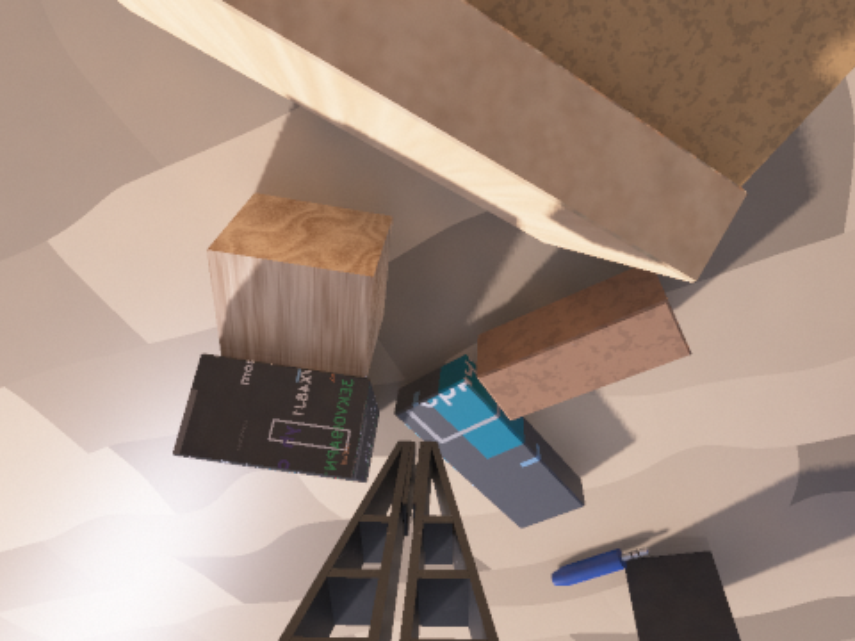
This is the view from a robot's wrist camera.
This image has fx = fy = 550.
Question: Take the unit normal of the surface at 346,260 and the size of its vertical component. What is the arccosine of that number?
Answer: 90°

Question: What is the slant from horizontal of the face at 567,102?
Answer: 27°

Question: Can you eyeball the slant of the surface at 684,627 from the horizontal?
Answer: 90°

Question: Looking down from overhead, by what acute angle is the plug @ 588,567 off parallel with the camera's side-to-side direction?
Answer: 39°

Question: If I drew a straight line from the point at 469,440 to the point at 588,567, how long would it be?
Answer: 12 centimetres

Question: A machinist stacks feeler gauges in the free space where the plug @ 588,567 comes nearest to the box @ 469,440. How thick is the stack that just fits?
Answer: 6 centimetres

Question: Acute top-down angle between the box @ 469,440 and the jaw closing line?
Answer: 54°

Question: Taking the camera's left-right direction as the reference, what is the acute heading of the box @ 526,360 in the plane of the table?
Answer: 33°

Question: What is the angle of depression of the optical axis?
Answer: 53°

